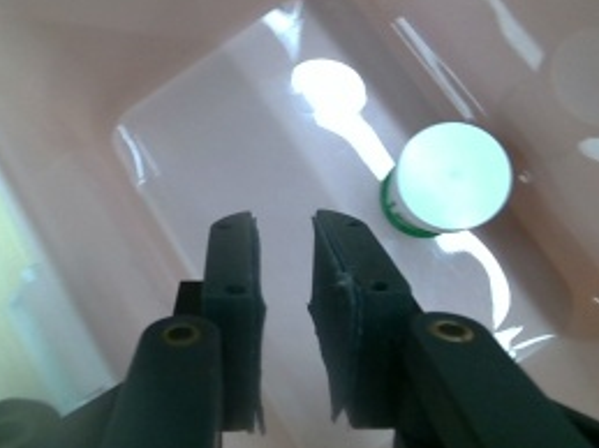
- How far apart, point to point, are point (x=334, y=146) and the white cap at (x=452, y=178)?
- 7.4 cm
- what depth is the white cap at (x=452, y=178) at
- 18.9 cm
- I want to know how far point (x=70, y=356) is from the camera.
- 24.5 cm
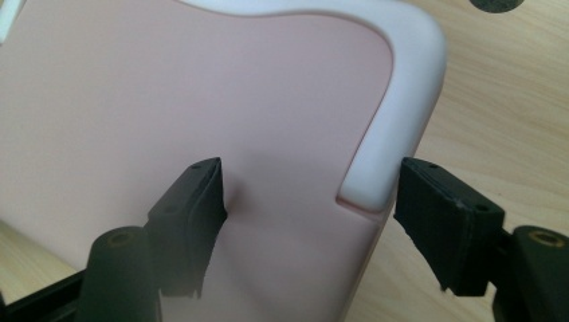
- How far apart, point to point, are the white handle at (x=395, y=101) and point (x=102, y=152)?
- 14.8 cm
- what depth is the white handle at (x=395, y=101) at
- 10.9 cm
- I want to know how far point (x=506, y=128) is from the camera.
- 23.4 cm
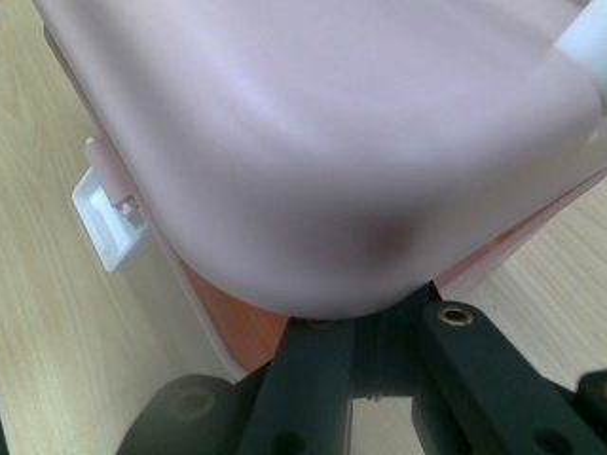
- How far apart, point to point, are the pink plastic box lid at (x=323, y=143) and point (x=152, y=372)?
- 22.9 cm
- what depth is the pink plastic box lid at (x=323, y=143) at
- 7.0 cm
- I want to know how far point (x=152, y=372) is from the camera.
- 25.2 cm
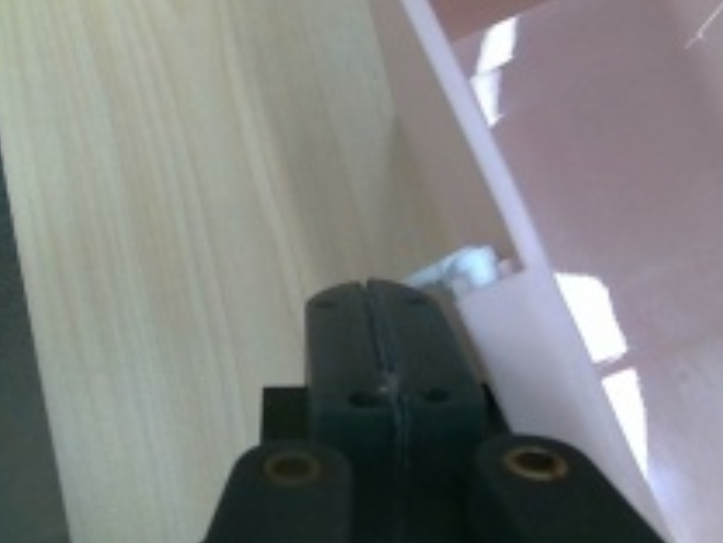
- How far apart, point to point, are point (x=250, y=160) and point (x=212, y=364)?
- 6.3 cm
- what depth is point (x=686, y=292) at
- 20.5 cm
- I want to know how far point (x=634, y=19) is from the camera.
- 22.0 cm
